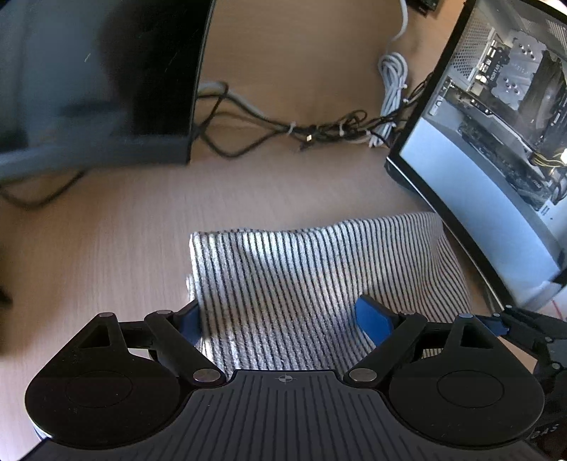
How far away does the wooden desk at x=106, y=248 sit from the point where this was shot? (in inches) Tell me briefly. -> Close to 7.1 inches.
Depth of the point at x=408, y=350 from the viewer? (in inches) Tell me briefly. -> 2.7 inches from the camera.
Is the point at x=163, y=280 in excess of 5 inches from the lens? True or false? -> True
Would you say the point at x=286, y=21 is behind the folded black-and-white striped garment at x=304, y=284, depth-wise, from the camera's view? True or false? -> True
